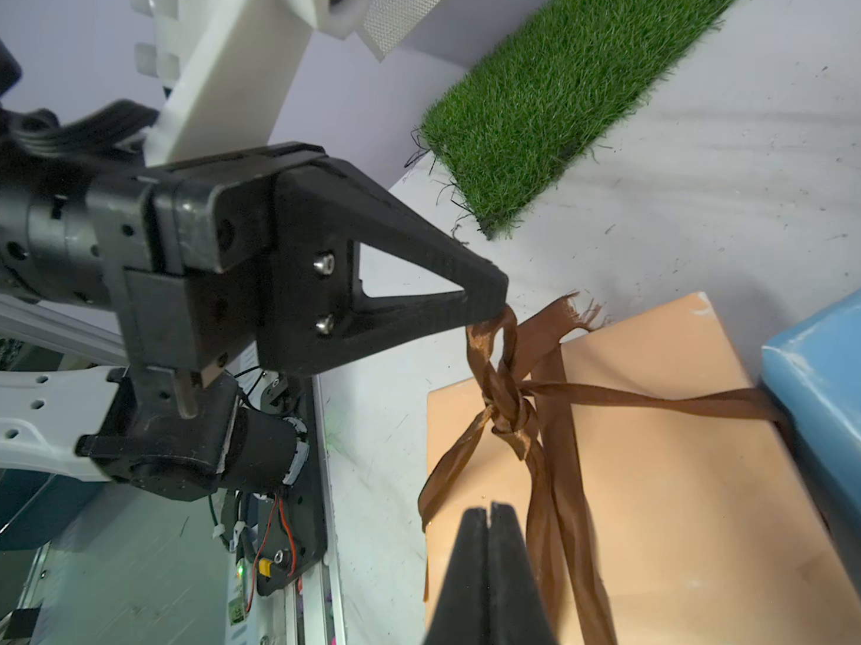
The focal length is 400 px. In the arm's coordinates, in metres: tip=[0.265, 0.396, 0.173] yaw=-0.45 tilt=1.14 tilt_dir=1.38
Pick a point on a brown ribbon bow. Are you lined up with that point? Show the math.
Brown ribbon bow: pixel (536, 427)
Spot straight below the gripper: (596, 558)
Offset right in the image ≈ -0.017 m
Offset up in the image ≈ 0.049 m
Image right, in the arm's axes = (cos(yaw), sin(yaw)) = (cos(-0.45), sin(-0.45)) = (0.900, -0.435)
Image up, in the arm's axes = (-sin(yaw), cos(yaw)) = (0.435, 0.900)
Move = offset right × image right + offset up × image up = -0.017 × (0.900, -0.435) + 0.049 × (0.435, 0.900) = (0.006, 0.051) m
New position = tip + move = (0.265, 0.396) + (0.006, 0.051) = (0.271, 0.447) m
Length of the move = √(0.006² + 0.051²) = 0.051 m
Lined up (within 0.02 m)? 0.051 ≥ 0.02, so no
